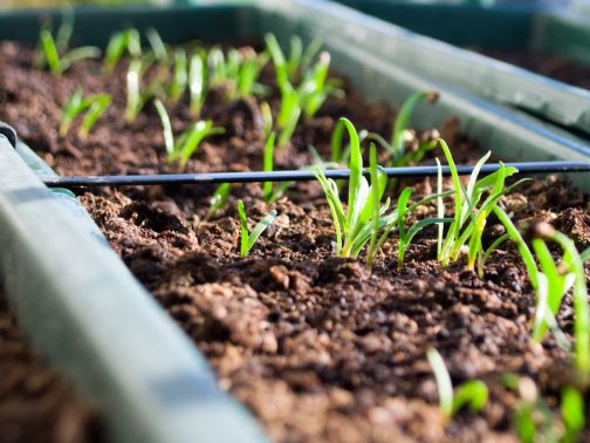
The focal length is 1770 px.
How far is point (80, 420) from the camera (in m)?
0.348
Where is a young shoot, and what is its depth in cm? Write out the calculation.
Location: (358, 203)
Edge pixels: (345, 117), (369, 265)
Size in pixels = √((369 - 345)² + (265 - 117)²) = 150 px
True size ≈ 4.2 cm
Depth = focal length × true size / size in pixels = 1770 × 4.2 / 150 = 49.6 cm
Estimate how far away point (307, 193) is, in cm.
58.6
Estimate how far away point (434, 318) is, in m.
0.448
